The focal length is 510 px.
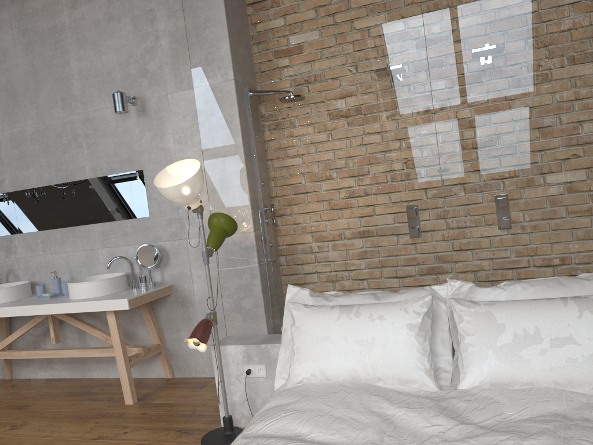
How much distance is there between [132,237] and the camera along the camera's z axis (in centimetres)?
418

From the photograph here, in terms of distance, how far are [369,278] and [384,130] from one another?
2.74ft

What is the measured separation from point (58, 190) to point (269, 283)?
7.68 feet

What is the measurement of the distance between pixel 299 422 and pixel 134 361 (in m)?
2.13

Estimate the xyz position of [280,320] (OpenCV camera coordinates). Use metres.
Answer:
(-0.10, 0.59, 3.12)

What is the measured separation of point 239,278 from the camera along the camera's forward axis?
10.5 ft

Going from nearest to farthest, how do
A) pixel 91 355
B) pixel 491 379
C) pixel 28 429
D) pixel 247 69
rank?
pixel 491 379
pixel 247 69
pixel 28 429
pixel 91 355

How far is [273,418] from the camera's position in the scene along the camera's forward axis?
2138 mm

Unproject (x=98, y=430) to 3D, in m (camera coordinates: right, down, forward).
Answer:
(-1.26, 1.32, 3.27)

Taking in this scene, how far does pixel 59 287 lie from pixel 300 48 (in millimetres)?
2826

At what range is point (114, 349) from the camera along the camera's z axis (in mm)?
3712

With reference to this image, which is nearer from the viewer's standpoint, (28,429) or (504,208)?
(504,208)

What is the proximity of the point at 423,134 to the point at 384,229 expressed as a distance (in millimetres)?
555

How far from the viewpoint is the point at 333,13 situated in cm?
287

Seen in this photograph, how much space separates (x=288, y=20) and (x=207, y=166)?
38.9 inches

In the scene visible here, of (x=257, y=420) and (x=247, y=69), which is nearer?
(x=257, y=420)

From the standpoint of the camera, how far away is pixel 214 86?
3.14 m

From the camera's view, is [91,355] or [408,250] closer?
[408,250]

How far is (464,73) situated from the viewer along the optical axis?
2.67 meters

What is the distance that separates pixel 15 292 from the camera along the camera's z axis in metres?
4.23

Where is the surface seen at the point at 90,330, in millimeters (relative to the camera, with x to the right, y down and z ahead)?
(-1629, 852, 4052)

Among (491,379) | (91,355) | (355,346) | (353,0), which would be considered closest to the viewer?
(491,379)

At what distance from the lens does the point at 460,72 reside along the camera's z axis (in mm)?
2676
